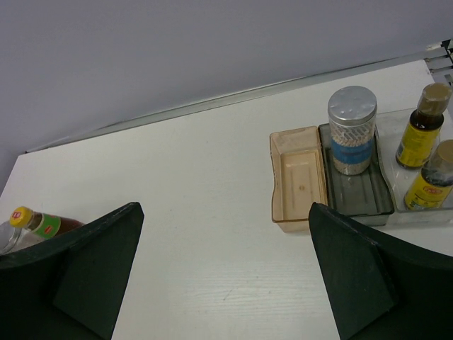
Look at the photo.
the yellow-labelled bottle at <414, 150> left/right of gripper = right
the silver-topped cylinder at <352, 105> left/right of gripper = right
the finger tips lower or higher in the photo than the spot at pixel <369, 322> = higher
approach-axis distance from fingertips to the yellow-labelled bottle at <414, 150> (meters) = 0.191
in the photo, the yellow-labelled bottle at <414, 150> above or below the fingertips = above
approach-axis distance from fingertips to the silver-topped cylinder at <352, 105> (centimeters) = 20.6
